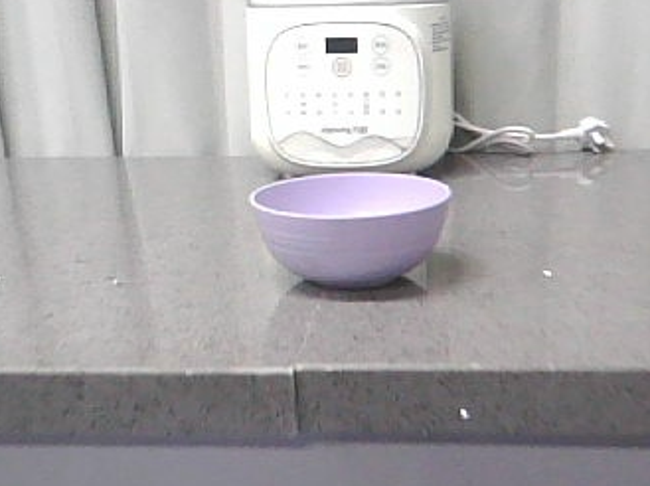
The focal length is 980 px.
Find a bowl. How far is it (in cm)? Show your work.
Location: (344, 230)
Edge pixels: (261, 230), (441, 230)
Size in pixels = 441 − 261 = 180 px
Real size ≈ 11.6 cm
Depth = focal length × real size ÷ size in pixels = 980 × 11.6 ÷ 180 = 63.2 cm
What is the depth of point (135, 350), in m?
0.56
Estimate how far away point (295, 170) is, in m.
0.97
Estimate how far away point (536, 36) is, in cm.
108.6
